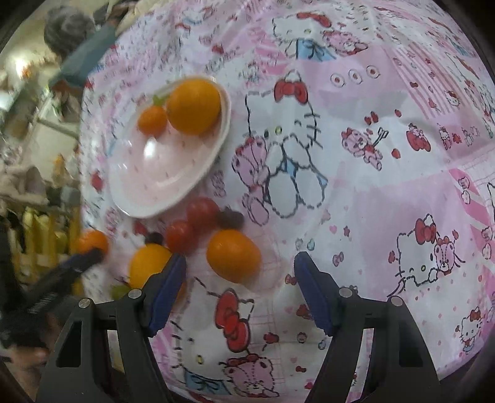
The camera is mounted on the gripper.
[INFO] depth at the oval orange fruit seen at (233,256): 13.1 centimeters.
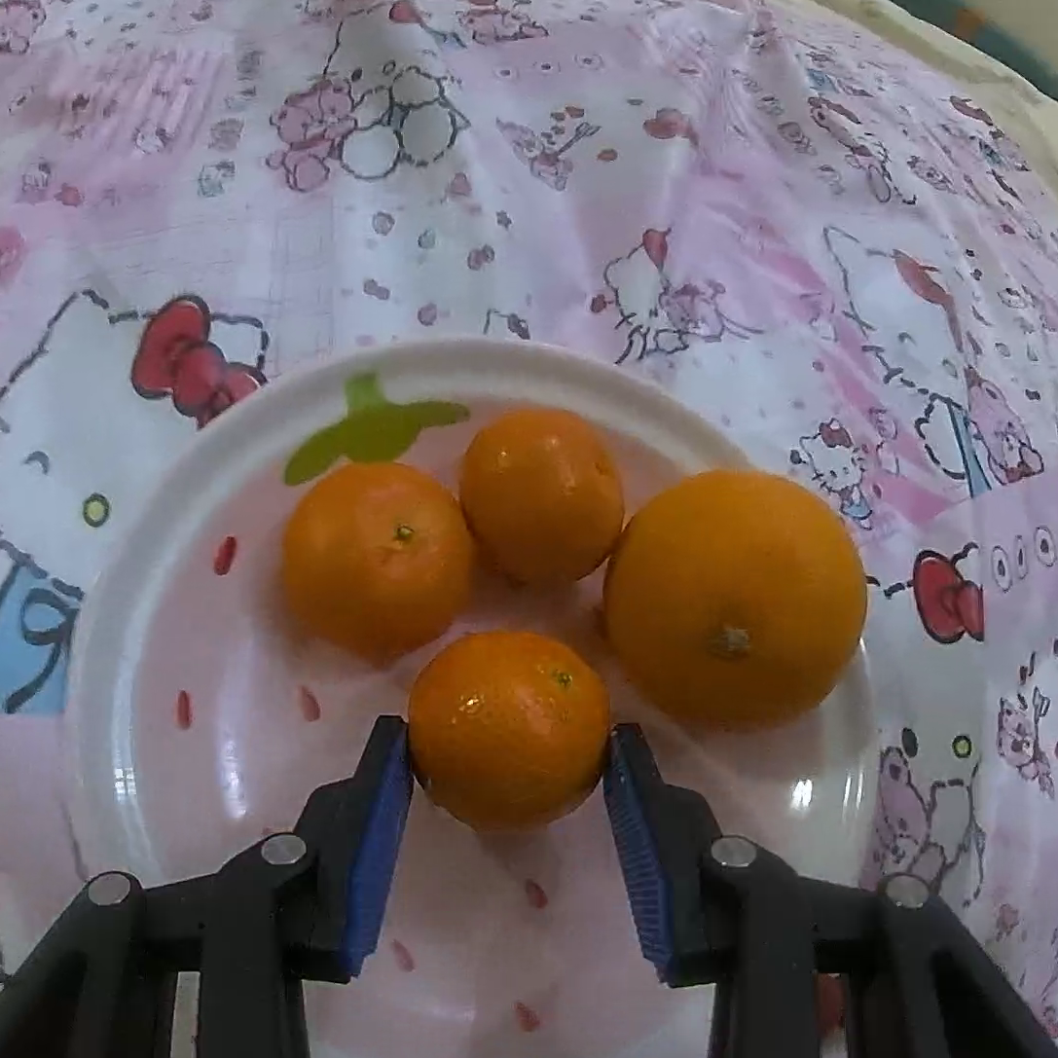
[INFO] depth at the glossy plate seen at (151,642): 11.8 centimeters.
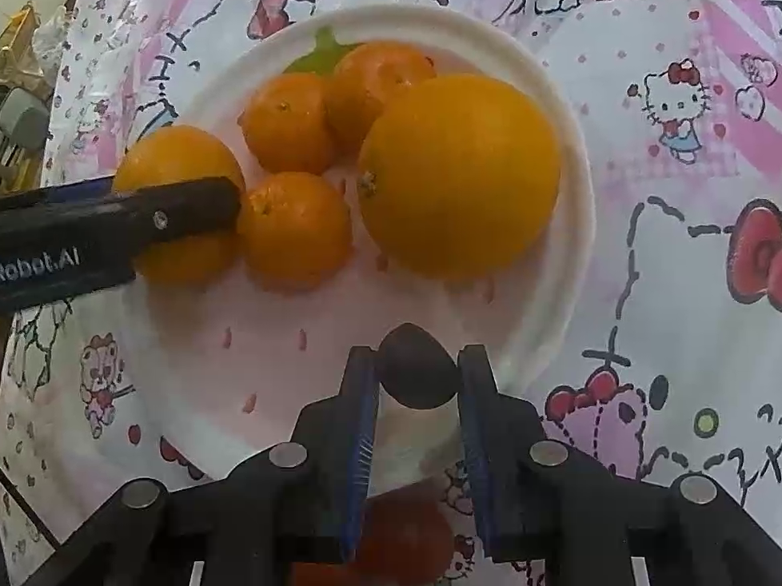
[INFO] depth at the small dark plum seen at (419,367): 12.2 centimeters.
